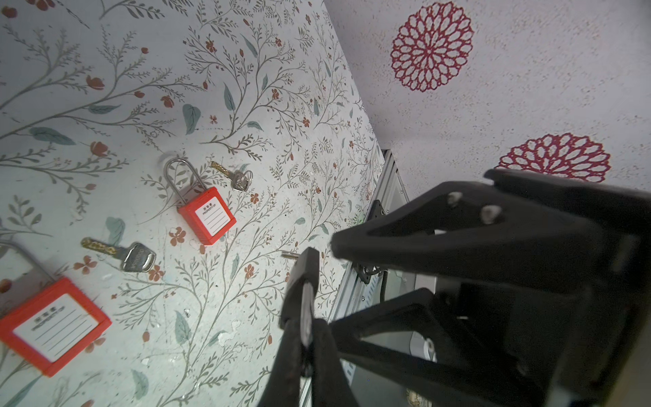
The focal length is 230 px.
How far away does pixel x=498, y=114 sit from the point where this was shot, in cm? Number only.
56
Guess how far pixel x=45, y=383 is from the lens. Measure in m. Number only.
0.16
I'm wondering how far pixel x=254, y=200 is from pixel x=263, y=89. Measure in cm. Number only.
16
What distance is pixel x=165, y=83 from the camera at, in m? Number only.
0.24
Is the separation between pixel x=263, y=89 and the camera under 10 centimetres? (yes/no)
no
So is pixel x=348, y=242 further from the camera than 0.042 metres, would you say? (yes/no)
yes
